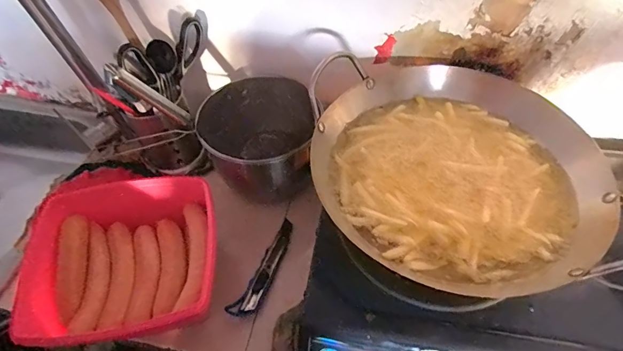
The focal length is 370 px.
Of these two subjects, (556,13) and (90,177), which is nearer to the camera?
(556,13)

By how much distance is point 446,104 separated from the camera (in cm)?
50.1

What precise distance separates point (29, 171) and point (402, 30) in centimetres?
92.3

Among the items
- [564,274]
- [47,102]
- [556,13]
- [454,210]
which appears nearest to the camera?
[564,274]

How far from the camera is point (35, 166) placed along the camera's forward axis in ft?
2.948

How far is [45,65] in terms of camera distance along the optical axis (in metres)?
0.820

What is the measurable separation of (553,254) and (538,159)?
0.127 meters

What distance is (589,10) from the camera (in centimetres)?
43.8

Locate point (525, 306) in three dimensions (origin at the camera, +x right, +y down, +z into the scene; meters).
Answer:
(0.240, 0.147, 0.414)

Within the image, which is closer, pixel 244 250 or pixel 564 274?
pixel 564 274

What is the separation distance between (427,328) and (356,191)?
0.171 m

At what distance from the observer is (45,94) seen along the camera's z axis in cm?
76.2

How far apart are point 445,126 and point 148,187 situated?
400 millimetres

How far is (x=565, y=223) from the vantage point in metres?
0.385

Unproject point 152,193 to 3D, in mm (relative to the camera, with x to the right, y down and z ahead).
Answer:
(-216, 24, 501)

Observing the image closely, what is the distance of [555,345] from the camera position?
383mm

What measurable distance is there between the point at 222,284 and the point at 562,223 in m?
0.545

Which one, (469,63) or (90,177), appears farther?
(90,177)

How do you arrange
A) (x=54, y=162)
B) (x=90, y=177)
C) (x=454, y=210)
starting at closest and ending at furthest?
(x=454, y=210) → (x=90, y=177) → (x=54, y=162)

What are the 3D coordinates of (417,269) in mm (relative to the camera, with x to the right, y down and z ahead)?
(104, 92, 363)

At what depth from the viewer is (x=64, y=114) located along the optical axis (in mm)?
792

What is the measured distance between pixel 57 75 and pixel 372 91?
776 millimetres

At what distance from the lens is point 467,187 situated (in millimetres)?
418
